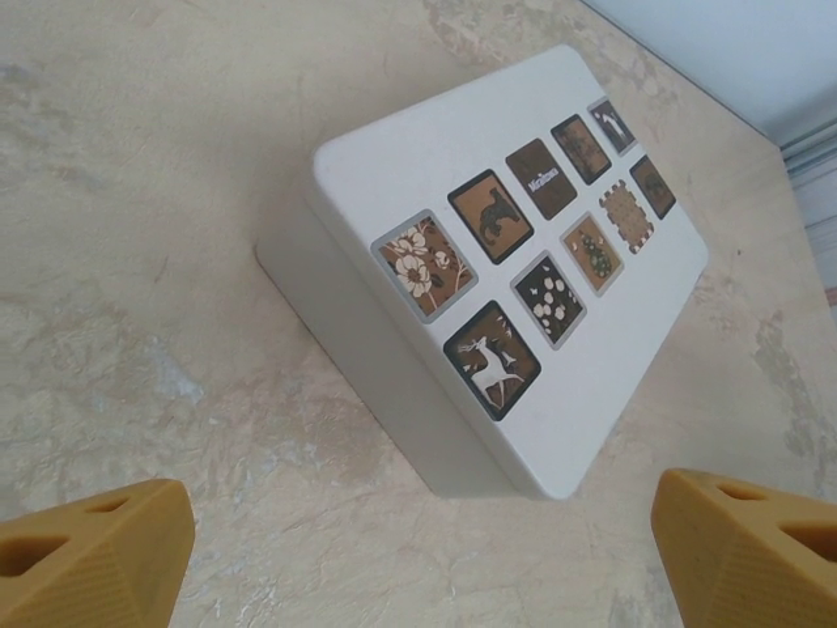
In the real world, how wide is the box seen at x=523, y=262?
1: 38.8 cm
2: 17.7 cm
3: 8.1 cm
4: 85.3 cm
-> 2: 17.7 cm
